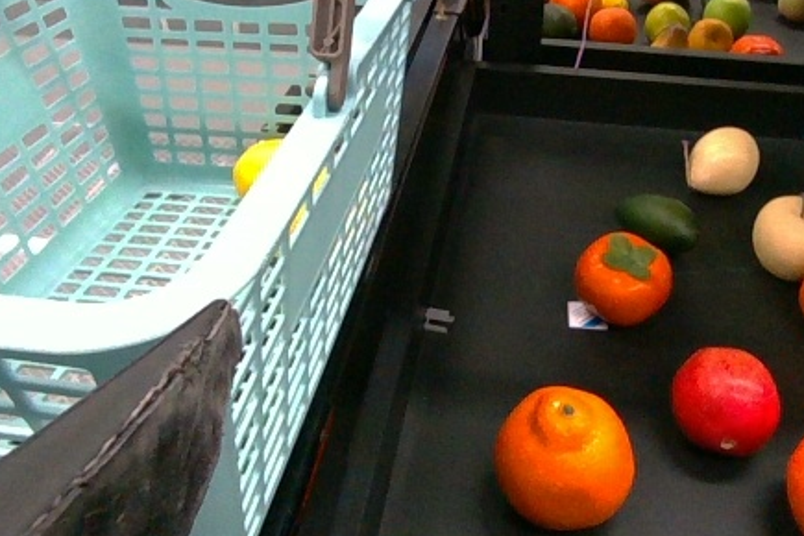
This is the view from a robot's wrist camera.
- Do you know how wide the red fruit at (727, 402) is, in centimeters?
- about 7.7cm
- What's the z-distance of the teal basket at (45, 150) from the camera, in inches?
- about 18.5in
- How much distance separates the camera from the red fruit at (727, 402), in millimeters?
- about 527mm
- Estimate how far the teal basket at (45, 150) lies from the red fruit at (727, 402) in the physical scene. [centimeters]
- about 49.5cm
